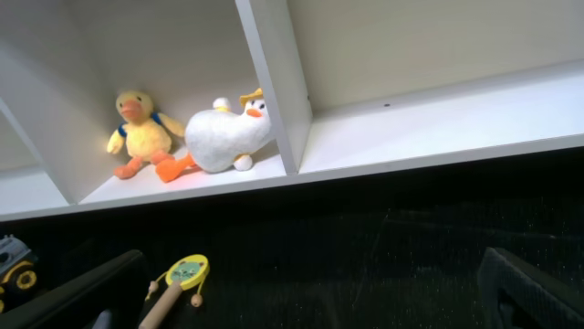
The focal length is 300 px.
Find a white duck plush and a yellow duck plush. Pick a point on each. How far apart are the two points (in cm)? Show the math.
White duck plush: pixel (225, 136), depth ≈ 34.4 cm
Yellow duck plush: pixel (142, 132), depth ≈ 45.0 cm
Offset in the image plane ≈ 15.0 cm
Depth offset = 45.0 − 34.4 = 10.6 cm
Total distance = √(offset in the image plane² + depth offset²) = √(15.0² + 10.6²) = 18.4 cm
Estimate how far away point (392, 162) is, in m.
0.30
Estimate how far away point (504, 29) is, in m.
0.40
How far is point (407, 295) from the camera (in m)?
0.26
